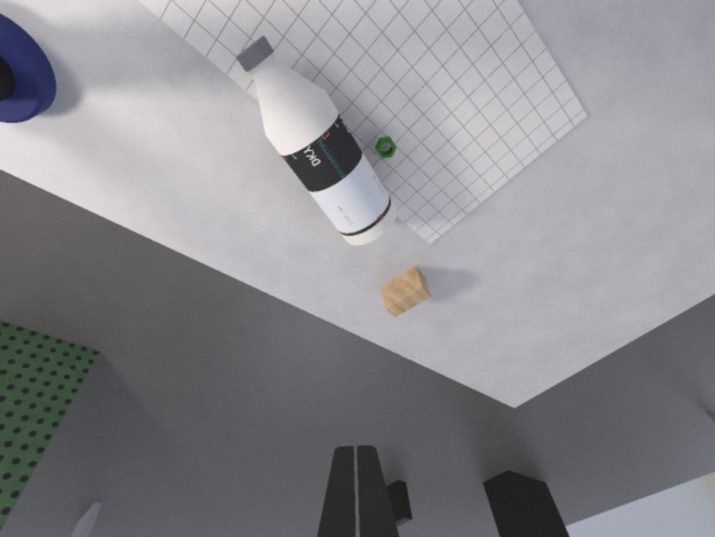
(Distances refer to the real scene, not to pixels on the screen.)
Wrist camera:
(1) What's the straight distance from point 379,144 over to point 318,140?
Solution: About 89 mm.
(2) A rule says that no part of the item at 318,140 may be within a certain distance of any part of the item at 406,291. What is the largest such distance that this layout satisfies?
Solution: About 120 mm.
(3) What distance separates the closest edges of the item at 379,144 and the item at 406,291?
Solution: About 172 mm.
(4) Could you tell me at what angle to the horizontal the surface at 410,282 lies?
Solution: About 90 degrees.
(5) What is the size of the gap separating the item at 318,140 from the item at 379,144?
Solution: About 17 mm.
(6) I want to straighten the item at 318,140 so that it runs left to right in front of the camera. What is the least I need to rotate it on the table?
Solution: About 60 degrees.
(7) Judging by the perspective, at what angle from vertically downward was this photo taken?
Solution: About 40 degrees.
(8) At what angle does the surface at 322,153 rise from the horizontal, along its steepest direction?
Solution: About 11 degrees.
